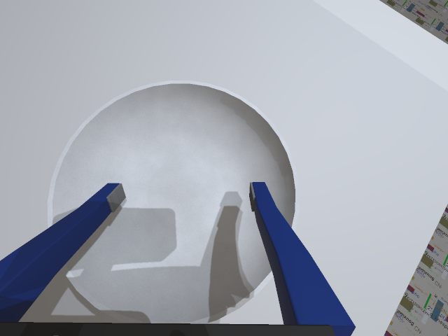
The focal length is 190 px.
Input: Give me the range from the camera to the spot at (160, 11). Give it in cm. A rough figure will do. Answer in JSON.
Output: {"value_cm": 22}
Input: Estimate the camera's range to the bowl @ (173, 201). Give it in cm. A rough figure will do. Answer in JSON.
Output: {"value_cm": 17}
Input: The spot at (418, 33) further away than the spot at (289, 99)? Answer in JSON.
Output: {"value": true}
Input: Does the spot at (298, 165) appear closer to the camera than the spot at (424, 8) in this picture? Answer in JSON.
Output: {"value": true}
